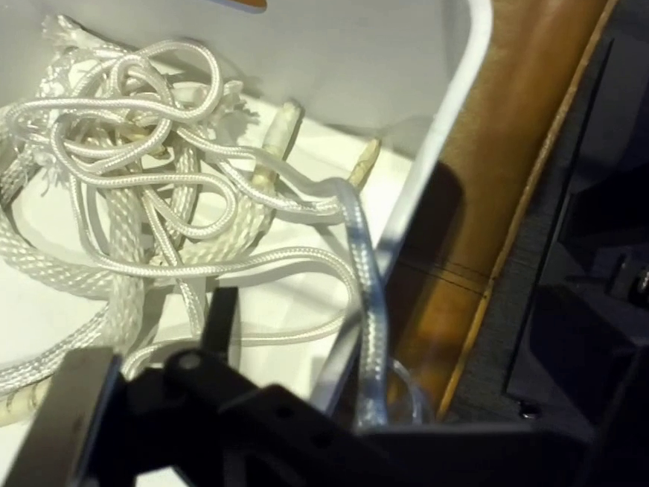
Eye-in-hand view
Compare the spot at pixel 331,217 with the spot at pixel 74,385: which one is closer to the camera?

Looks like the spot at pixel 74,385.

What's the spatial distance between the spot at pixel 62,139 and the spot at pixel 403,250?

Straight line: 0.214 m.

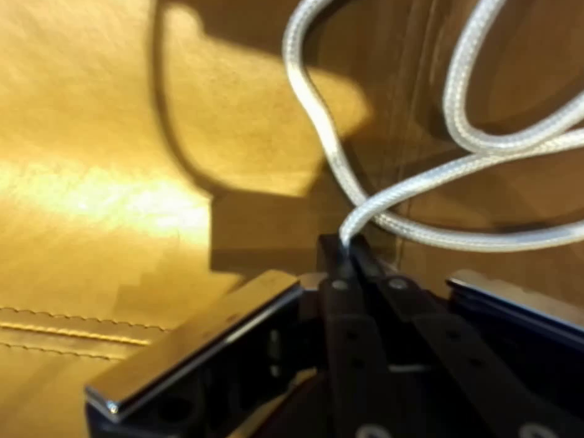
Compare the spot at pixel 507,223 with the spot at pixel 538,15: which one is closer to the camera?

Looks like the spot at pixel 538,15.

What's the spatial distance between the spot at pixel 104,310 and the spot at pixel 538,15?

Straight line: 0.175 m.

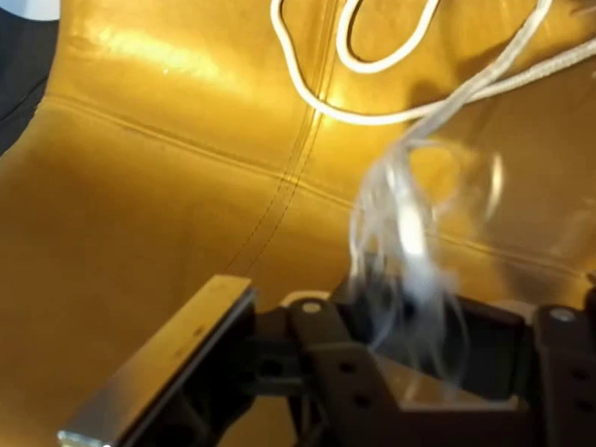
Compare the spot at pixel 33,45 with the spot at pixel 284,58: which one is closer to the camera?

Looks like the spot at pixel 284,58.

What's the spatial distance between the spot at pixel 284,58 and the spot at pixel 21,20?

Straight line: 1.225 m.

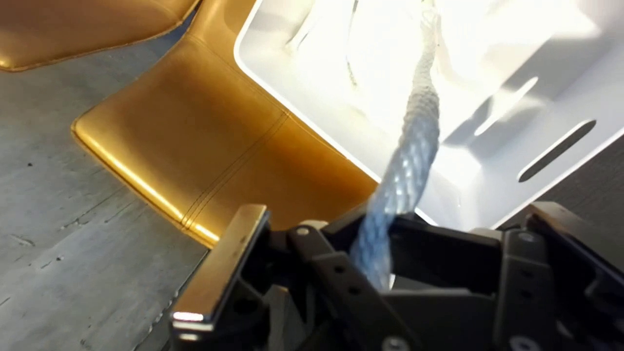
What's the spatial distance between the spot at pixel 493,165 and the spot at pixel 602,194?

Straight line: 0.289 m.

